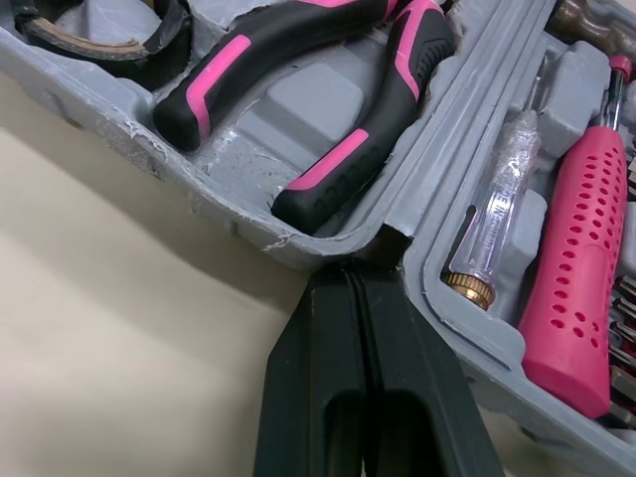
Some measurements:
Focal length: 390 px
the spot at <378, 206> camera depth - 8 cm
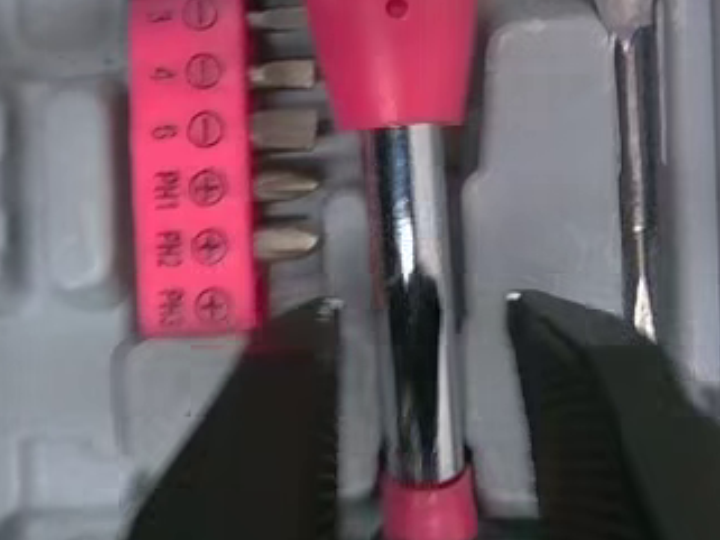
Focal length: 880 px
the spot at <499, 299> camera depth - 12 cm
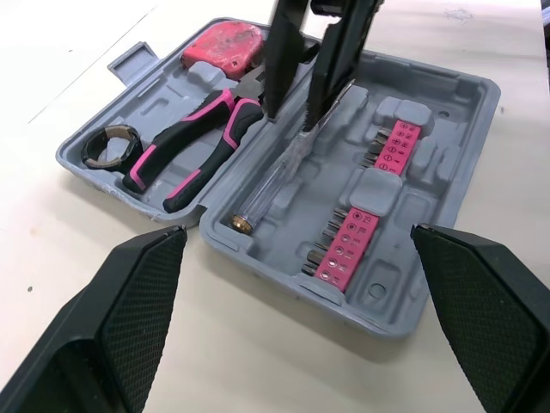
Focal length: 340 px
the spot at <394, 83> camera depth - 26 cm
